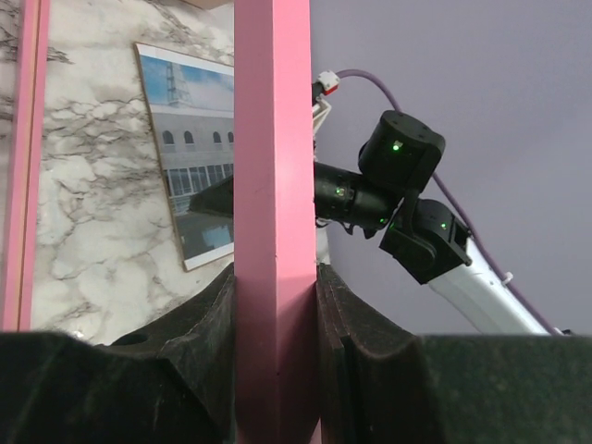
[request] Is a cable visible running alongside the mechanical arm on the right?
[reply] Yes, it is.
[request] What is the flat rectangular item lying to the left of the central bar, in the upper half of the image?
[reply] A picture of a building
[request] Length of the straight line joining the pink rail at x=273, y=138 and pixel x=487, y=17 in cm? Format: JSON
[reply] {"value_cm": 77.2}
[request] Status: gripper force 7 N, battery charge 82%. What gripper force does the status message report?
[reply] 7 N
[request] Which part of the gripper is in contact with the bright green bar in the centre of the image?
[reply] The bar in the centre is pink rather than green, and it is between the gripper's dark fingers.
